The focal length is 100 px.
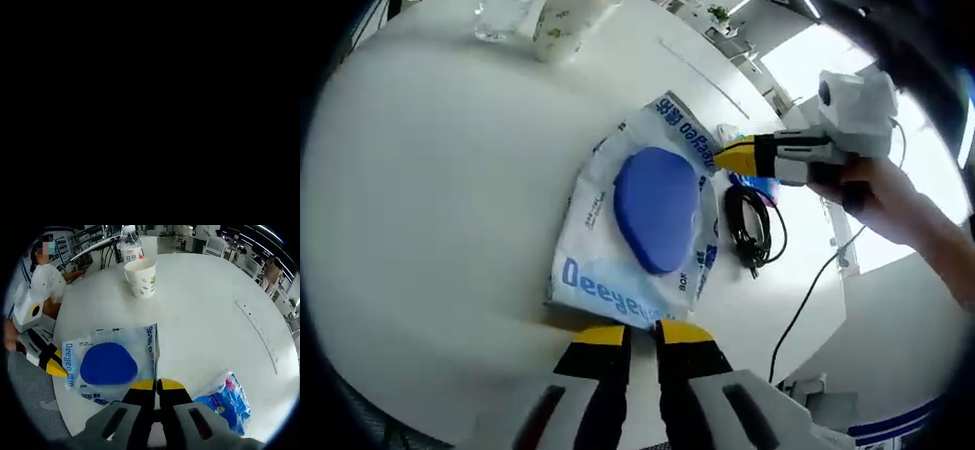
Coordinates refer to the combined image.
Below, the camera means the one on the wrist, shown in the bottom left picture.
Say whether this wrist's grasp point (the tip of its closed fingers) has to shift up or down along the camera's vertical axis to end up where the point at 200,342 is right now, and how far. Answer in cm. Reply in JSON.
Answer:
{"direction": "up", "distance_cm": 4.0}

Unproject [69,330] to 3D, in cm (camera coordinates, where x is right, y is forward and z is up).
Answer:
(-22.9, 19.4, 1.1)

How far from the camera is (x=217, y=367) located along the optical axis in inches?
5.54

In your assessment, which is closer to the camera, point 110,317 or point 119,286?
point 110,317

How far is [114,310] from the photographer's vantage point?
211 mm

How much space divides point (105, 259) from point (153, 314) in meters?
1.70

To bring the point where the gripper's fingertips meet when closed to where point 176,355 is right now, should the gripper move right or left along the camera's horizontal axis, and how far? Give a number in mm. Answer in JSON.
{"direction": "right", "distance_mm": 24}

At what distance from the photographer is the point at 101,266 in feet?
3.96

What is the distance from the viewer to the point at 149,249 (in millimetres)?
1330

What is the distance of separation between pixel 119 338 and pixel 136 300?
4.11 inches

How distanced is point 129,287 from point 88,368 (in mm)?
226

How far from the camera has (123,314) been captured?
0.20m

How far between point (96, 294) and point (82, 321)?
0.344 ft

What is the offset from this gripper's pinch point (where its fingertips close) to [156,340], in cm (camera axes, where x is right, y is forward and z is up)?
(-0.9, 2.3, 4.6)

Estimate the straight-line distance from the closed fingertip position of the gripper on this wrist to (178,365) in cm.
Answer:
3.4

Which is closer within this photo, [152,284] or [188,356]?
[188,356]

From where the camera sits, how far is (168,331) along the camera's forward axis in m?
0.18

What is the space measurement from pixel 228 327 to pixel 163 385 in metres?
0.19

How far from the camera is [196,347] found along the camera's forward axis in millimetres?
161

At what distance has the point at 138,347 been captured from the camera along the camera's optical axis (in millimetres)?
159

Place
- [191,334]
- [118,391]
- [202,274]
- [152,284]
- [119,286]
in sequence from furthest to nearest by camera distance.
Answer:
[202,274] > [119,286] > [152,284] > [191,334] > [118,391]

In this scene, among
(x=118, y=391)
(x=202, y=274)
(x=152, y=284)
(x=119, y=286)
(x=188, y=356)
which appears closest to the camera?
(x=118, y=391)

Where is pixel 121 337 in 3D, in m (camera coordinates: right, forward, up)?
(-0.058, 0.168, -0.005)

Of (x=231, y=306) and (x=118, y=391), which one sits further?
(x=231, y=306)

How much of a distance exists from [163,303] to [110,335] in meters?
0.13

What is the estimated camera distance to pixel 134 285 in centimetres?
18.6

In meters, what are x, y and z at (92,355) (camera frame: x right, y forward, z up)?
(-0.113, 0.150, -0.038)
